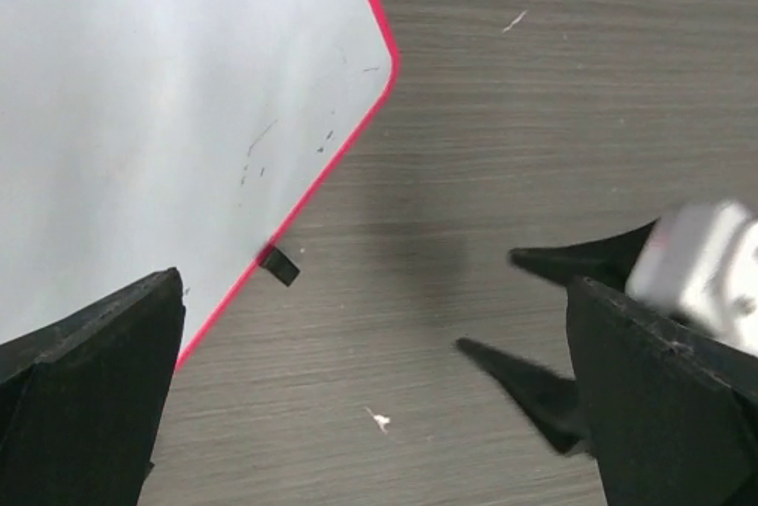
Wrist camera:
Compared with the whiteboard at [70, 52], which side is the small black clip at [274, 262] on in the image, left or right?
right
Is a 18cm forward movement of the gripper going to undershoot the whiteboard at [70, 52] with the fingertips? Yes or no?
no
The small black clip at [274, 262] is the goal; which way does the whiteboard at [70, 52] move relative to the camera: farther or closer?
farther
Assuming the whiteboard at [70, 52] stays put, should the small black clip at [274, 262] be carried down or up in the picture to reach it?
up
